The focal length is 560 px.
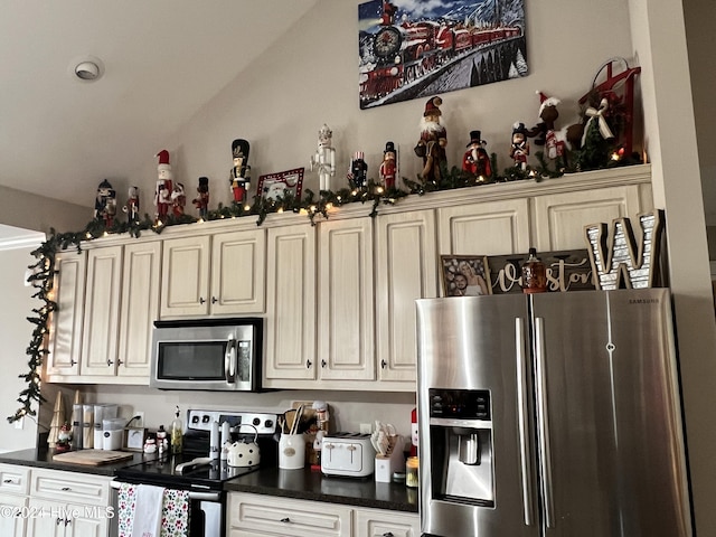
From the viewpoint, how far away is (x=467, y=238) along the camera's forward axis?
2801 mm

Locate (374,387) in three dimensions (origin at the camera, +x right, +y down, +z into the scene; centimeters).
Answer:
(9, 63, 293)

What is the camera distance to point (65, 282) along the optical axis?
400cm

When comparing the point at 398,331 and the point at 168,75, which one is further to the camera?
the point at 168,75

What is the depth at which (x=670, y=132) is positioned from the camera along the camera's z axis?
2.07m

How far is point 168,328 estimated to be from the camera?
3.52 metres

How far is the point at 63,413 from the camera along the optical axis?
13.2 feet

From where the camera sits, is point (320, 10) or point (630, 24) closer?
point (630, 24)

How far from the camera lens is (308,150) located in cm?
366

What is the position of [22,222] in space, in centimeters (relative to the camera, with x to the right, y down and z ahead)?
(-238, -33, 397)

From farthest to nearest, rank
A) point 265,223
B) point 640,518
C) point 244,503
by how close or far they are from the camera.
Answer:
point 265,223 → point 244,503 → point 640,518

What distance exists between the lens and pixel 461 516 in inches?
84.3

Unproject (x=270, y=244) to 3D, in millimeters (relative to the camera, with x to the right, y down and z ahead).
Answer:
(-521, -143, 3309)

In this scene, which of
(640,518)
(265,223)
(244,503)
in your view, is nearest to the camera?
(640,518)

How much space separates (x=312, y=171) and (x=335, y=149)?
0.67 ft

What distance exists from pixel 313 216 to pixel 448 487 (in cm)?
162

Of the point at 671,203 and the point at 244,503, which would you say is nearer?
the point at 671,203

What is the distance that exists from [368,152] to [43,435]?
304 cm

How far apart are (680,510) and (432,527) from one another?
34.8 inches

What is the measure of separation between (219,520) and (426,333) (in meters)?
1.50

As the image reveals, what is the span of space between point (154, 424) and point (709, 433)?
336 cm

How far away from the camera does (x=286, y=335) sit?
10.5 feet

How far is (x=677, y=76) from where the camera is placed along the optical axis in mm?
2078
